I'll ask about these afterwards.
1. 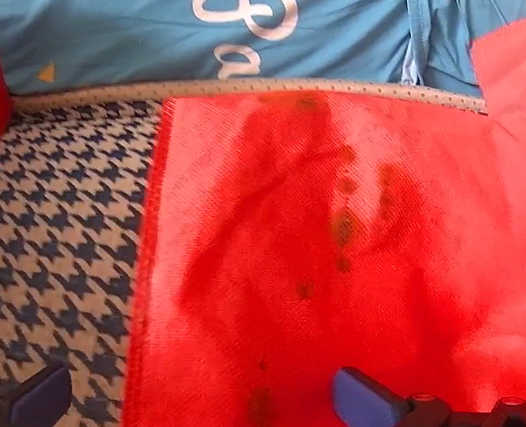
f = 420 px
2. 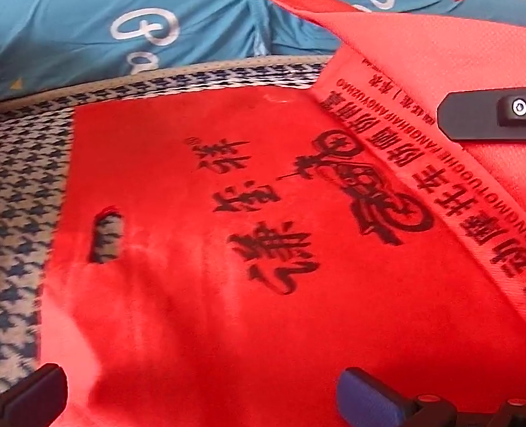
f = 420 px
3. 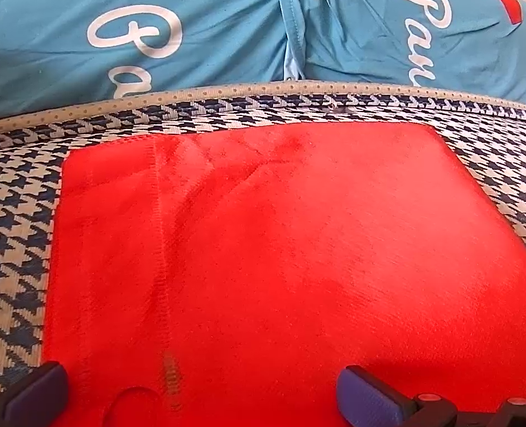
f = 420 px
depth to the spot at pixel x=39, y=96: 32.5 centimetres
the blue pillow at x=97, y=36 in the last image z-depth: 33.1 centimetres
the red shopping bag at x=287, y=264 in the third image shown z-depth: 17.4 centimetres
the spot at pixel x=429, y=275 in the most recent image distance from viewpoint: 17.2 centimetres
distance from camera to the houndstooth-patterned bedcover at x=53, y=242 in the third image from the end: 22.3 centimetres
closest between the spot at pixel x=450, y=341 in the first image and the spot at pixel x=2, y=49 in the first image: the spot at pixel x=450, y=341 in the first image
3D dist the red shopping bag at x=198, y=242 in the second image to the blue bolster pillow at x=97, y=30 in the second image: 38.1 centimetres
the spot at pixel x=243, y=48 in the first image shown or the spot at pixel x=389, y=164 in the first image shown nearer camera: the spot at pixel x=389, y=164 in the first image shown
